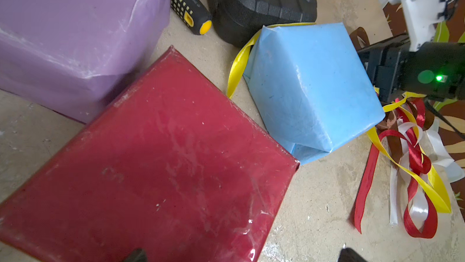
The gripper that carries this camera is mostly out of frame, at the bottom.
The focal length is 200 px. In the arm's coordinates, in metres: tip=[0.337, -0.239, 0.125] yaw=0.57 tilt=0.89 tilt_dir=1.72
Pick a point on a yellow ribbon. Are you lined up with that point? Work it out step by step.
Yellow ribbon: pixel (237, 66)
Going straight down, the gripper lands at: (221, 251)
Error right in the picture: about 0.030 m
Error up in the picture: about 0.179 m
Picture right, in the arm's axes = (cos(yaw), sin(yaw)) = (cos(0.57), sin(0.57)) = (0.842, 0.540)
Picture up, in the arm's axes = (-sin(yaw), cos(yaw)) = (-0.540, 0.842)
Move = error right * picture right + error up * picture up = 0.030 * (0.842, 0.540) + 0.179 * (-0.540, 0.842) = (-0.071, 0.167) m
Target = tip + move = (0.337, -0.239) + (-0.071, 0.167) = (0.266, -0.072) m
Length of the move = sqrt((-0.071)^2 + 0.167^2) = 0.181 m
Lined up (within 0.02 m)? 0.181 >= 0.02, so no
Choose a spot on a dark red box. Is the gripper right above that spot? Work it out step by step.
Dark red box: pixel (163, 172)
Going straight down, the gripper lands at: (221, 251)
Error right in the picture: about -0.039 m
Error up in the picture: about 0.043 m
Picture right, in the arm's axes = (cos(yaw), sin(yaw)) = (cos(0.57), sin(0.57)) = (0.842, 0.540)
Picture up, in the arm's axes = (-sin(yaw), cos(yaw)) = (-0.540, 0.842)
Move = error right * picture right + error up * picture up = -0.039 * (0.842, 0.540) + 0.043 * (-0.540, 0.842) = (-0.056, 0.015) m
Target = tip + move = (0.337, -0.239) + (-0.056, 0.015) = (0.281, -0.224) m
Length of the move = sqrt((-0.056)^2 + 0.015^2) = 0.058 m
Lined up (within 0.02 m)? 0.058 >= 0.02, so no
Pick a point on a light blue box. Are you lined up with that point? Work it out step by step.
Light blue box: pixel (310, 87)
Going straight down, the gripper lands at: (221, 251)
Error right in the picture: about 0.087 m
Error up in the picture: about 0.136 m
Picture right, in the arm's axes = (cos(yaw), sin(yaw)) = (cos(0.57), sin(0.57)) = (0.842, 0.540)
Picture up, in the arm's axes = (-sin(yaw), cos(yaw)) = (-0.540, 0.842)
Move = error right * picture right + error up * picture up = 0.087 * (0.842, 0.540) + 0.136 * (-0.540, 0.842) = (0.000, 0.161) m
Target = tip + move = (0.337, -0.239) + (0.000, 0.161) = (0.337, -0.078) m
Length of the move = sqrt(0.000^2 + 0.161^2) = 0.161 m
Lined up (within 0.02 m)? 0.161 >= 0.02, so no
